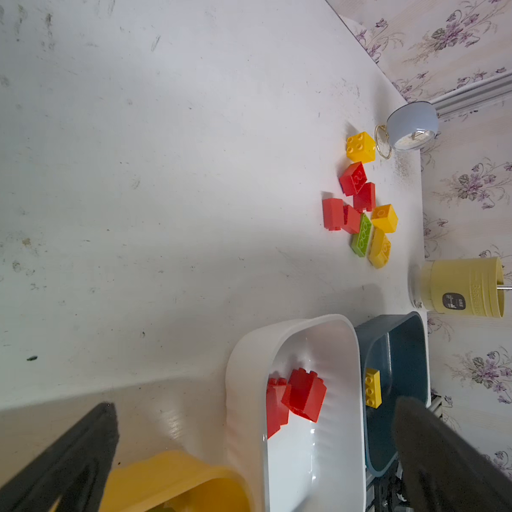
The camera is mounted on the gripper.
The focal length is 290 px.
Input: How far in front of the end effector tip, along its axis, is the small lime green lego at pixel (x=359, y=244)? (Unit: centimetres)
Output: 36.7 centimetres
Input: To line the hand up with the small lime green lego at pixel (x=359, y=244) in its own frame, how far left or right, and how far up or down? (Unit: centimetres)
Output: 17.2 centimetres right, 11.3 centimetres down
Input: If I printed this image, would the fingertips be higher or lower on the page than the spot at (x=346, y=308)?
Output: lower
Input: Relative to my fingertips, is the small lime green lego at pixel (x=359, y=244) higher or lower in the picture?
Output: higher
